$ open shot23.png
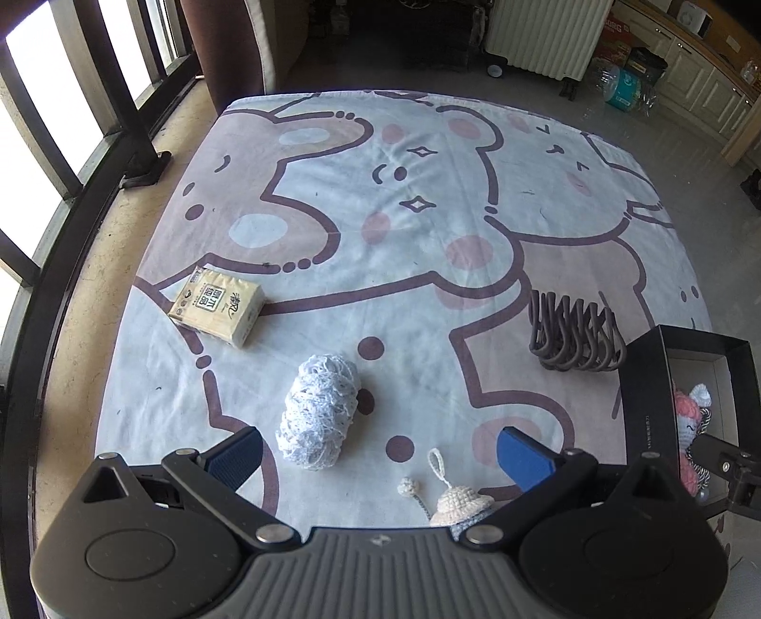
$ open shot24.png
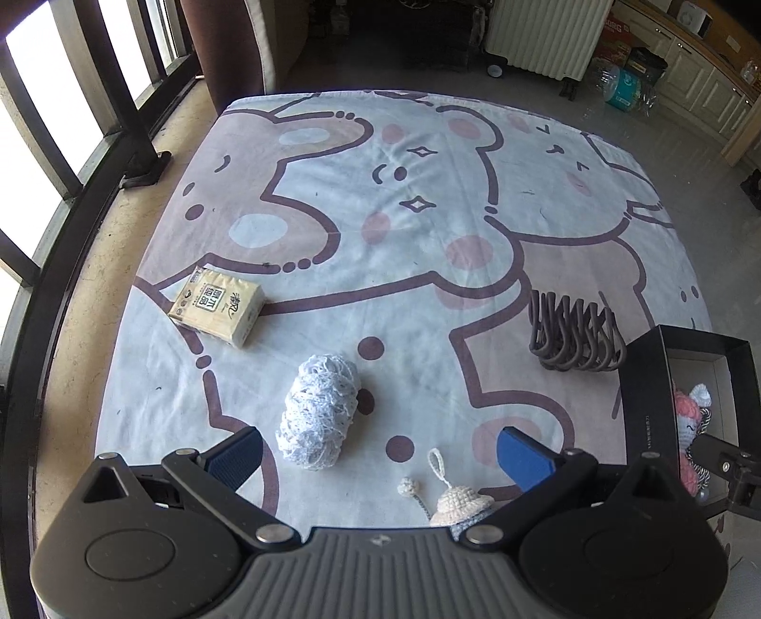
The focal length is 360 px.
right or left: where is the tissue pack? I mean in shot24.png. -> Left.
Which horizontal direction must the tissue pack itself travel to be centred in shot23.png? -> Right.
